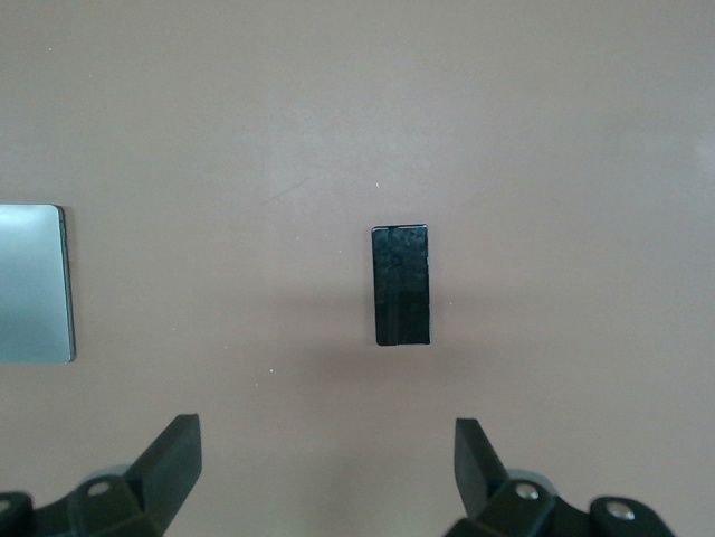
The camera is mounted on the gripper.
What is the depth separation between point (37, 515) and point (141, 323), the farther of the two? -> 476 mm.
From the camera's point of view, how much farther is point (189, 498) than point (391, 36)? -> That's about 82 mm.
What is the depth value of point (155, 258)? -> Roughly 568 mm.
Find the depth of point (207, 307). -> Its depth is about 576 mm.
What is the distance between the camera and point (320, 256)? -> Close to 567 mm.
